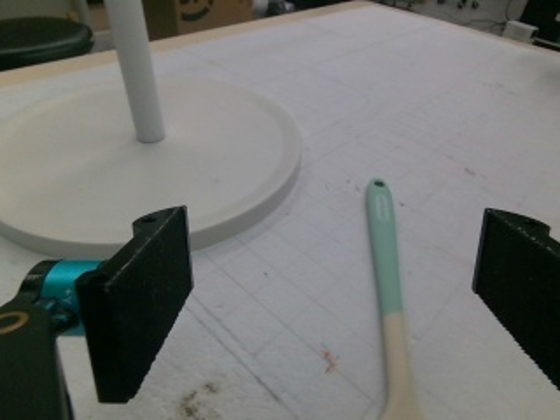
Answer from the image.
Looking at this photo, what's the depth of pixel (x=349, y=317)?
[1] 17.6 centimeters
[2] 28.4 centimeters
1
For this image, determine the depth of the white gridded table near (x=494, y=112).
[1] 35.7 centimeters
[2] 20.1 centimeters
1
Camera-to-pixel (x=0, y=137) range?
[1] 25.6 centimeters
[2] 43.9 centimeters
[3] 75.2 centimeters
1
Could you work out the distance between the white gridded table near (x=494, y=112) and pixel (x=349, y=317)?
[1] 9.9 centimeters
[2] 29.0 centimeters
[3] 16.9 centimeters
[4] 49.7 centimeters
2
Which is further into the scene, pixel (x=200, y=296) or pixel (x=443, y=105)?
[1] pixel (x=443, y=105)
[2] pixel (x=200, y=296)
1
